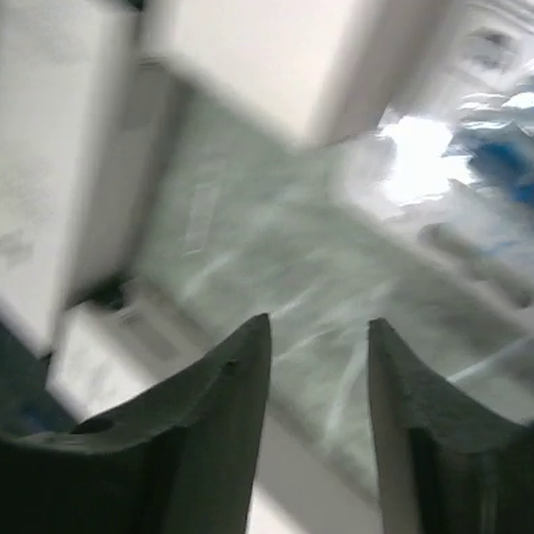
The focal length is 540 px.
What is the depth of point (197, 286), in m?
0.223
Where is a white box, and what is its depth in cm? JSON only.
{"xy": [305, 30], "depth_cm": 11.9}
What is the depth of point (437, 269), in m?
0.164
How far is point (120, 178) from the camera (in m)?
0.193
